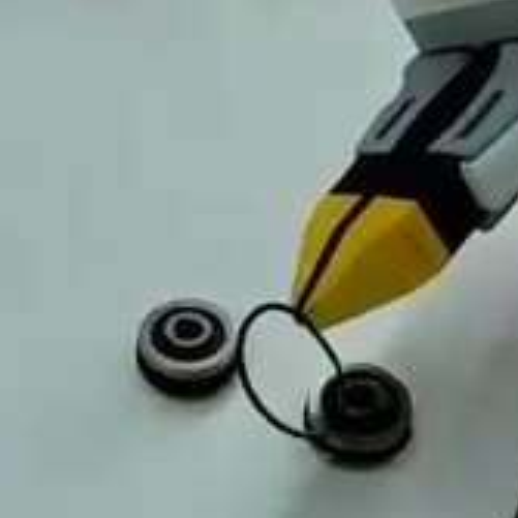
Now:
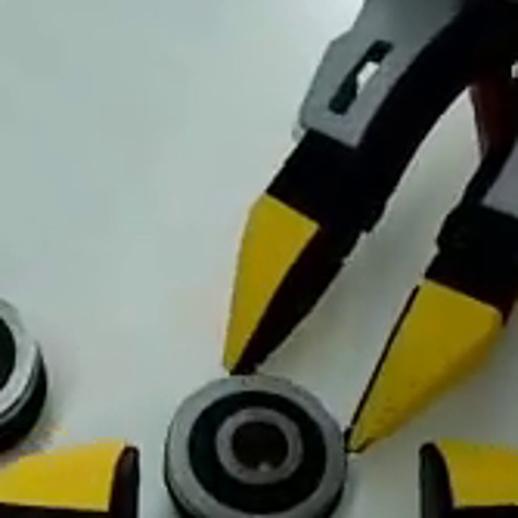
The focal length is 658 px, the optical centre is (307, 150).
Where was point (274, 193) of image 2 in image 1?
moved
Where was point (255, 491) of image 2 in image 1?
[356, 422]
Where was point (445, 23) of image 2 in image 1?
moved
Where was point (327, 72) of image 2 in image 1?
moved
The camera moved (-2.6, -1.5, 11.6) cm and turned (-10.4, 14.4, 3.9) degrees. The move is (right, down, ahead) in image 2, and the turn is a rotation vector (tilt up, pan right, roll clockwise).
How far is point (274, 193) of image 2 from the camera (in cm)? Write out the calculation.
Same point in image 1: it moved, so can't triangulate
Depth ≈ 17.8 cm
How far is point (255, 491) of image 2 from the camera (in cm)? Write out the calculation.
Same point in image 1: (356, 422)
Lens distortion: too large to triangulate
Depth ≈ 13.1 cm
